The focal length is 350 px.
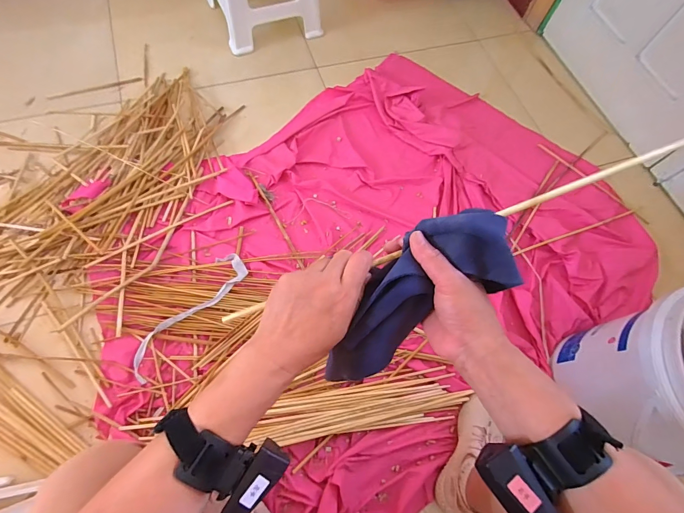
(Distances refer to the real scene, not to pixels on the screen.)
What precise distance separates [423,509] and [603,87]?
1.263 meters

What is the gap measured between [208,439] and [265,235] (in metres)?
0.632

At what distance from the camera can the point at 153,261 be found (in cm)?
79.6

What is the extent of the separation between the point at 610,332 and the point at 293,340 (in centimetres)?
63.8

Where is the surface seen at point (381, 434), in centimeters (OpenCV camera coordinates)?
(8.1, 36.0, 70.1)

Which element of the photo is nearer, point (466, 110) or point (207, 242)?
point (207, 242)

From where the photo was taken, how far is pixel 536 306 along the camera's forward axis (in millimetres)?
805

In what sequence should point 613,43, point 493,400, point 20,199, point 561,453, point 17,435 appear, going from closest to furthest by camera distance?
point 561,453 < point 493,400 < point 17,435 < point 20,199 < point 613,43

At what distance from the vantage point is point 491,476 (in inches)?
10.44

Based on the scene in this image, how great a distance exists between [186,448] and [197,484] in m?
0.027

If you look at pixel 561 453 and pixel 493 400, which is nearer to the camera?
pixel 561 453

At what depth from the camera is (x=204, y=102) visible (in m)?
1.005

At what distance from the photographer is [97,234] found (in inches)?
31.50

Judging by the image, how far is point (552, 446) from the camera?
0.265 metres

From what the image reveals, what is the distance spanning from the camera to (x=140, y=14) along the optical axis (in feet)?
3.756

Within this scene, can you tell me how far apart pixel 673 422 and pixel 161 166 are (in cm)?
111.9

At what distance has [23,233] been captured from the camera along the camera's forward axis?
2.656ft

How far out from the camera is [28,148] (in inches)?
35.73

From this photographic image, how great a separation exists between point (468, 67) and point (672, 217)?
744 mm

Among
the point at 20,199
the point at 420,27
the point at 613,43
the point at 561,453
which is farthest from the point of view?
the point at 420,27

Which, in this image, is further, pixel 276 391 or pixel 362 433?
pixel 362 433

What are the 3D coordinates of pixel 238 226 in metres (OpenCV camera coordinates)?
(-0.257, -0.075, 0.863)

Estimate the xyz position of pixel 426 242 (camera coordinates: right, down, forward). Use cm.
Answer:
(7.8, -1.3, 31.8)
